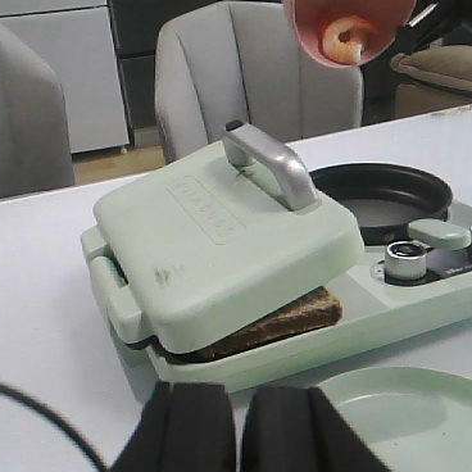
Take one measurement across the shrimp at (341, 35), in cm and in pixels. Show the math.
Actual span ≈ 3.8 cm
Opposite edges: (328, 26), (363, 49)
Span in pixels = √((363 − 328)² + (49 − 26)²) = 42 px
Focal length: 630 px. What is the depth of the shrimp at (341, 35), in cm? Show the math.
Distance = focal length × actual span / span in pixels = 630 × 3.8 / 42 = 57.0 cm
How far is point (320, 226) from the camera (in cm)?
44.1
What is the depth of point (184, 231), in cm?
49.5
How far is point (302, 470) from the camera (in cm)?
9.2
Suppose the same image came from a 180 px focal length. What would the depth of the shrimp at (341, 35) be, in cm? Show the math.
Distance = focal length × actual span / span in pixels = 180 × 3.8 / 42 = 16.3 cm
